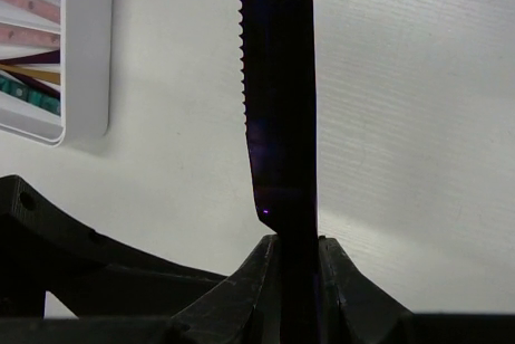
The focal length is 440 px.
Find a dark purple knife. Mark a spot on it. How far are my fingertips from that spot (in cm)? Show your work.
Where the fingertips would meet: pixel (299, 246), depth: about 14.9 cm
Dark purple knife: pixel (279, 86), depth: about 11.3 cm
Forward = object depth - fingertip depth = 11.3 - 14.9 = -3.6 cm
Right of the fingertips: about -0.5 cm
Down from the fingertips: about -4.6 cm
Straight-line distance = sqrt(forward^2 + right^2 + down^2) = sqrt((-3.6)^2 + (-0.5)^2 + (-4.6)^2) = 5.9 cm
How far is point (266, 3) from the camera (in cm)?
10.3
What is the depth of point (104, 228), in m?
0.38
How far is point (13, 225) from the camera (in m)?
0.15
